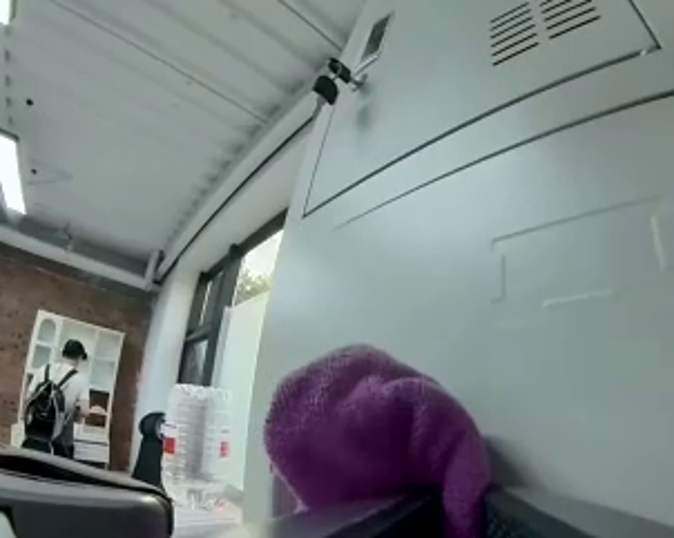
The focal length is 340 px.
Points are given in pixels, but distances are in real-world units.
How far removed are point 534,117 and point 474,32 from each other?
0.394 feet

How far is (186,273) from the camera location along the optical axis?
3666 mm

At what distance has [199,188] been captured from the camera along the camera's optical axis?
289.1cm

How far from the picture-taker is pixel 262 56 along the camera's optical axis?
5.727 ft

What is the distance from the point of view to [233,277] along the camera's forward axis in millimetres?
2979

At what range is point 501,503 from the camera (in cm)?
7.6

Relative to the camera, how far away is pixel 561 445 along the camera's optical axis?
0.07 m

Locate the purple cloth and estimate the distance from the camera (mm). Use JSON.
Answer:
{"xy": [360, 431], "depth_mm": 102}

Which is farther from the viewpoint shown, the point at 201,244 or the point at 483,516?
the point at 201,244

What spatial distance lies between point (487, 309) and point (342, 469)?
77 mm

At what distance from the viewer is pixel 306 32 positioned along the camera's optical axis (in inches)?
62.10

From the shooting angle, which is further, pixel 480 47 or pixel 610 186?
pixel 480 47

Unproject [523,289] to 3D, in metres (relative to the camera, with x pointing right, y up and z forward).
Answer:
(0.064, -0.006, 0.106)

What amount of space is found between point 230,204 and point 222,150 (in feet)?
1.23

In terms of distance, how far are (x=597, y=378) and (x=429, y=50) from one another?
263 millimetres

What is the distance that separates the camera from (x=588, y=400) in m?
0.07

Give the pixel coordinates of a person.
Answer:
[50,396]

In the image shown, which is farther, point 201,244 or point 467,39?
point 201,244

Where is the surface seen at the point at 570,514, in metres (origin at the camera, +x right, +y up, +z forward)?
(0.056, -0.065, 0.059)
